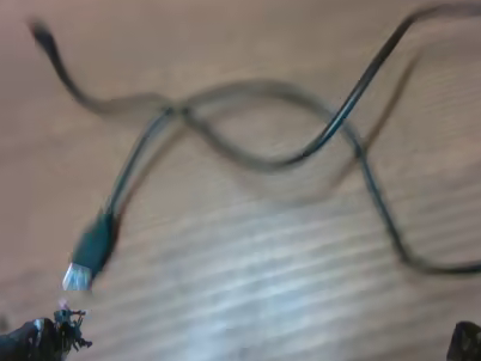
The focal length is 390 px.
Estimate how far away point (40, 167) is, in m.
0.277
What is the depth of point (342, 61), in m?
0.265
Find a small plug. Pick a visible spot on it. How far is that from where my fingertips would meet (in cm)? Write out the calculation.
Where the fingertips would meet: pixel (260, 340), depth ≈ 9.5 cm
Small plug: pixel (95, 246), depth ≈ 24.4 cm
Ahead = object depth − fingertip depth = 24.4 − 9.5 = 14.9 cm
Right of the fingertips ≈ -10.4 cm
Down from the fingertips ≈ -0.4 cm
Distance = √(ahead² + right² + down²) = √(14.9² + (-10.4)² + (-0.4)²) = 18.2 cm
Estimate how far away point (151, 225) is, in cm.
24.5
